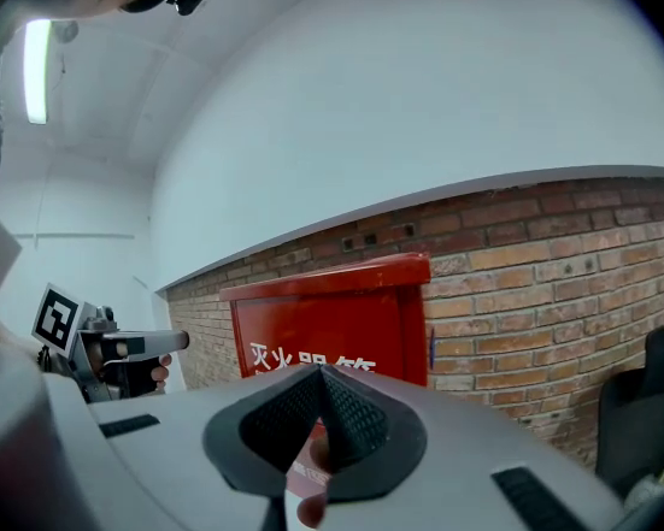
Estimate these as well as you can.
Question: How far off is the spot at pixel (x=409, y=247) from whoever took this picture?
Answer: Judging by eye, the spot at pixel (x=409, y=247) is 20.0 inches from the camera.

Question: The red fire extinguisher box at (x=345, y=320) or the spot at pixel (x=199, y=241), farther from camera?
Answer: Given the red fire extinguisher box at (x=345, y=320) and the spot at pixel (x=199, y=241), the farther one from the lens is the spot at pixel (x=199, y=241).

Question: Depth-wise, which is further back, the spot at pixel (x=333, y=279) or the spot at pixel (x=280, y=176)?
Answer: Between the spot at pixel (x=280, y=176) and the spot at pixel (x=333, y=279), the one that lies farther from the camera is the spot at pixel (x=280, y=176).

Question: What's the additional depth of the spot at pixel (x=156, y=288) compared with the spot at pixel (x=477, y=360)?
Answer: With the spot at pixel (x=477, y=360) set to zero depth, the spot at pixel (x=156, y=288) sits at 44.7 inches.

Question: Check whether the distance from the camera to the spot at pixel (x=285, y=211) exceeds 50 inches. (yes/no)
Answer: No

